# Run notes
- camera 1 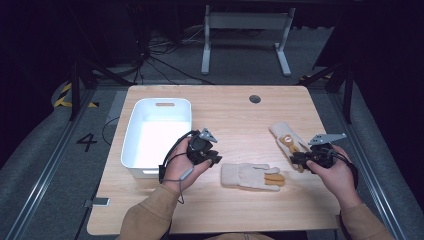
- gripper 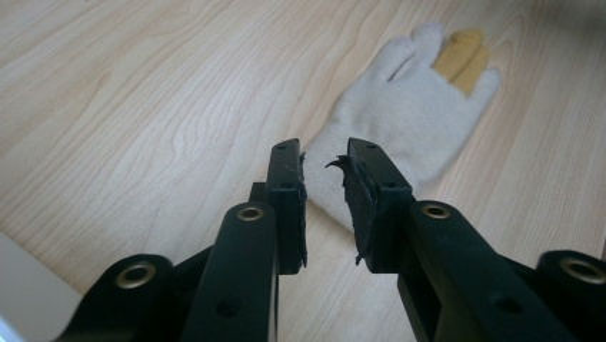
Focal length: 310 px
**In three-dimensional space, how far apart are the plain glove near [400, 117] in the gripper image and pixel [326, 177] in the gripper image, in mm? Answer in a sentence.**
They're about 61 millimetres apart.

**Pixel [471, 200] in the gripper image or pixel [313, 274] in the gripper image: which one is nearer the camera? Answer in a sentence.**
The closer one is pixel [313, 274] in the gripper image.

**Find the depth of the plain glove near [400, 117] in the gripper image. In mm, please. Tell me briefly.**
Depth: 199 millimetres.

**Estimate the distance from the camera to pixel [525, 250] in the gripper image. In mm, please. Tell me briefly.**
202 millimetres, roughly.

